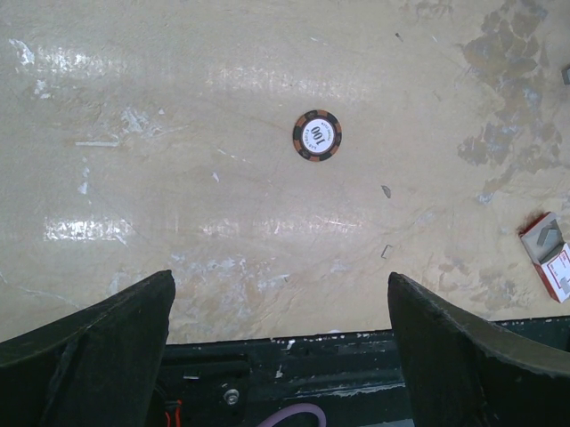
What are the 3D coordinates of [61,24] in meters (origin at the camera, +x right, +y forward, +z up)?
(-0.136, 0.238, 0.115)

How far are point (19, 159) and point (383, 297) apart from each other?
312 millimetres

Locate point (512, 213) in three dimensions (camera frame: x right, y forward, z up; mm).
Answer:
(234, 381, 0)

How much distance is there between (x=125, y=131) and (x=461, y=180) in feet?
0.95

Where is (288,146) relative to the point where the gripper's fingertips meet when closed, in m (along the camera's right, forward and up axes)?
(0.004, 0.149, 0.078)

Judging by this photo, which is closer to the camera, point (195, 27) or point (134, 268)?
point (195, 27)

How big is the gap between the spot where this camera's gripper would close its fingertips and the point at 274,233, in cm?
16.7

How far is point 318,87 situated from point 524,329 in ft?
1.24

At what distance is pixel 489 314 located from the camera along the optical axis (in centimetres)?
41.5

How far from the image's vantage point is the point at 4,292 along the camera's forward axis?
0.894ft

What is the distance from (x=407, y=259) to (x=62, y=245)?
287 mm

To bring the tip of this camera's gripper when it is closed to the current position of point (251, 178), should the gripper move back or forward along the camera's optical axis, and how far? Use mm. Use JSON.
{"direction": "forward", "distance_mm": 149}

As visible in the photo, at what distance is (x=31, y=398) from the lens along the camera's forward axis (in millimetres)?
69

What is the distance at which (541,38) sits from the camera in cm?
33.1

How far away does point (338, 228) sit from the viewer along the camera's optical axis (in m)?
0.33

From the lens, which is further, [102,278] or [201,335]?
[201,335]

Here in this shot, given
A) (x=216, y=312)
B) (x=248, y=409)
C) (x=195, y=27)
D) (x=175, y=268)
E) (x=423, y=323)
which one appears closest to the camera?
(x=423, y=323)

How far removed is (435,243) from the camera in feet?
1.20

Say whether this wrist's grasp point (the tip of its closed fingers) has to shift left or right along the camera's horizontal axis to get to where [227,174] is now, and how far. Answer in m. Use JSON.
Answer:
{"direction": "left", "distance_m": 0.042}

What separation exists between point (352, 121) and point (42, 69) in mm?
214

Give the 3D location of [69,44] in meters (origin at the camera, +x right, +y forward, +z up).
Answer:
(-0.133, 0.242, 0.105)

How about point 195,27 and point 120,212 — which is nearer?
point 195,27

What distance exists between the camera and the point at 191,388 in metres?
0.33

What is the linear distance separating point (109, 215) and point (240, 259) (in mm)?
102

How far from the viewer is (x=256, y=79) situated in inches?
10.90

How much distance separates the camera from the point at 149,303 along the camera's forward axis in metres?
0.12

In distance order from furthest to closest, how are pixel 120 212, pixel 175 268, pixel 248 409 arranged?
pixel 248 409 > pixel 175 268 > pixel 120 212
